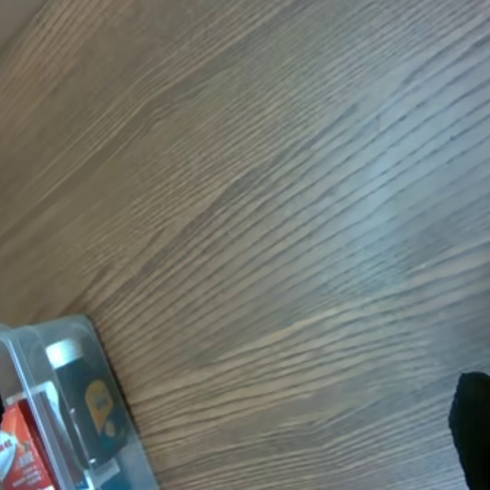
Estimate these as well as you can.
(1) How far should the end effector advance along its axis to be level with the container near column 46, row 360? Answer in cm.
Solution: 24.3
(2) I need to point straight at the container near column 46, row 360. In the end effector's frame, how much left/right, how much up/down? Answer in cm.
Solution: left 14.8; down 19.9
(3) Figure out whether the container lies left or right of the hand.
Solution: left
